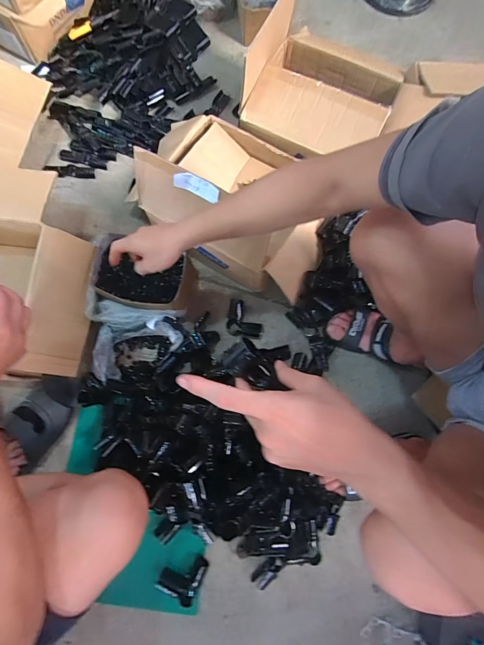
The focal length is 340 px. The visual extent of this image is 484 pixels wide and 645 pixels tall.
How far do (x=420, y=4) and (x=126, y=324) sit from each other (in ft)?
4.309

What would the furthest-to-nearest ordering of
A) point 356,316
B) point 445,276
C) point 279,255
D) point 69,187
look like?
point 69,187 > point 356,316 > point 279,255 > point 445,276

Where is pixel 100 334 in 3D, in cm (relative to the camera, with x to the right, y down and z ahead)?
(-31.4, 2.7, 75.6)

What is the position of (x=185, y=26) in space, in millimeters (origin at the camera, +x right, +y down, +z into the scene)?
(-158, -823, 951)

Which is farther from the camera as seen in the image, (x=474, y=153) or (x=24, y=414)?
(x=24, y=414)

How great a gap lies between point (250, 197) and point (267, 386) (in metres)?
0.252

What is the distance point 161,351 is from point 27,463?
353mm

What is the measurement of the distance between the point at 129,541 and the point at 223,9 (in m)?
1.302

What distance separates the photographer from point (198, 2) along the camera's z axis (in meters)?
0.961

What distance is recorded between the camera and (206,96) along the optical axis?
951 mm

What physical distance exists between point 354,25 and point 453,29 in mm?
323

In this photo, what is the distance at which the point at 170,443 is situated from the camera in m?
0.623

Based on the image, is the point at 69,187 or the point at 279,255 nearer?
the point at 279,255

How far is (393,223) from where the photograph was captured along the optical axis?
419 millimetres

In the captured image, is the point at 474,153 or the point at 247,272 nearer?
the point at 474,153

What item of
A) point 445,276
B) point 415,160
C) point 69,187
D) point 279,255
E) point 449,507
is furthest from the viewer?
point 69,187

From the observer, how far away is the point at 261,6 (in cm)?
93.8

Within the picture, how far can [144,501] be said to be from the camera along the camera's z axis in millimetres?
460

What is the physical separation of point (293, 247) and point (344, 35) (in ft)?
2.587

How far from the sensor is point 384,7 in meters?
1.079

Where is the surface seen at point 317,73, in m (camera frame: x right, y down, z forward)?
(0.197, -0.651, 0.894)

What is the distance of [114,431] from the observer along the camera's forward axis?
70.4 centimetres

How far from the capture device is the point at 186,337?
0.759 m
